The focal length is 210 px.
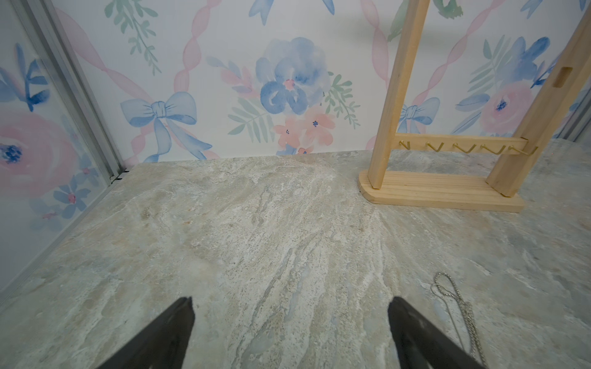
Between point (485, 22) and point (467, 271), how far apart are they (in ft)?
1.632

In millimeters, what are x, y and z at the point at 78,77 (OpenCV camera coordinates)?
(-377, -183, 366)

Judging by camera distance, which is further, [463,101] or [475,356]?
[463,101]

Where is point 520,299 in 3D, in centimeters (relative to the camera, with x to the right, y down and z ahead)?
(23.8, 10.8, 21.3)

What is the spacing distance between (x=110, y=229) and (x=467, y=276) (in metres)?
0.461

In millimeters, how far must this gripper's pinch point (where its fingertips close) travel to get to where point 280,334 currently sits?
119

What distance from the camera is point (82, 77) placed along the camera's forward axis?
370 mm

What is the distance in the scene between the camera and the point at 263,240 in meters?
0.277

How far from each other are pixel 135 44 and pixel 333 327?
0.503 metres

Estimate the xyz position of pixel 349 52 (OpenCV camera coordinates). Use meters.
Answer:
(0.118, -0.259, 0.421)

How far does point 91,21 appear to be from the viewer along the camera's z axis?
33.7 cm

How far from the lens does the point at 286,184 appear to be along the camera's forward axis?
0.381 m

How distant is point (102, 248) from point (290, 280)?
0.803 feet

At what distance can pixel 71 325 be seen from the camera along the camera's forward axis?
0.193 metres

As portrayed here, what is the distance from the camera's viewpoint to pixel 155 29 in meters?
0.355

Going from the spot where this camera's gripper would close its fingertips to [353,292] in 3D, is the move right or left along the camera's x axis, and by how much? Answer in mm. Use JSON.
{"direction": "right", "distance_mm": 66}

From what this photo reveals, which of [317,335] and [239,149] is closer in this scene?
[317,335]

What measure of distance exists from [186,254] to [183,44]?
0.345m

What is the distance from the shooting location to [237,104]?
43.7cm

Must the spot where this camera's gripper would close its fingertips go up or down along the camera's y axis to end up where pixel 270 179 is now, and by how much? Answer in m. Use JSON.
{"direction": "up", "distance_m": 0.066}

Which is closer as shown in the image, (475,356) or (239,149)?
(475,356)

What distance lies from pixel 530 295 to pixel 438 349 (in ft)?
0.866

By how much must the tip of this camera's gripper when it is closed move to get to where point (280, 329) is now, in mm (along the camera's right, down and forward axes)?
(-10, 73, 96)

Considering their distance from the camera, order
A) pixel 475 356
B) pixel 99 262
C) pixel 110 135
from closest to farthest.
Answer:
pixel 475 356
pixel 99 262
pixel 110 135

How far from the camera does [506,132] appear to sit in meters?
0.574

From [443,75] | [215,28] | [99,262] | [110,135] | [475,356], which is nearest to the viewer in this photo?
[475,356]

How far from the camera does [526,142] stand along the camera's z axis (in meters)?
0.300
